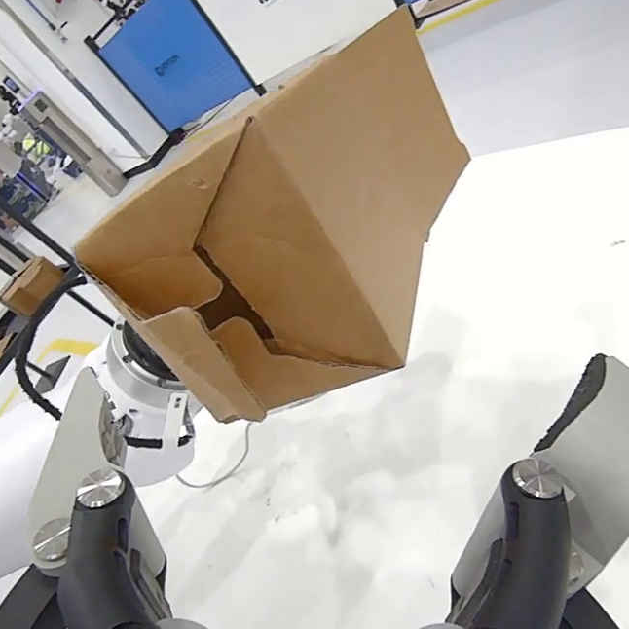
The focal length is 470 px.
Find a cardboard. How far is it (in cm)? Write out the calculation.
Location: (38, 277)
Opposite edges: (10, 308), (52, 262)
Size in the image = sqrt((52 - 10)^2 + (308 - 262)^2) = 62 px
Actual size: about 16.2 cm
Depth = focal length * actual size / size in the image = 470 * 16.2 / 62 = 122.8 cm
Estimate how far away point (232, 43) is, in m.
3.057
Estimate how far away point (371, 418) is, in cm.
39.9
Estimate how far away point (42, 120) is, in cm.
345.1
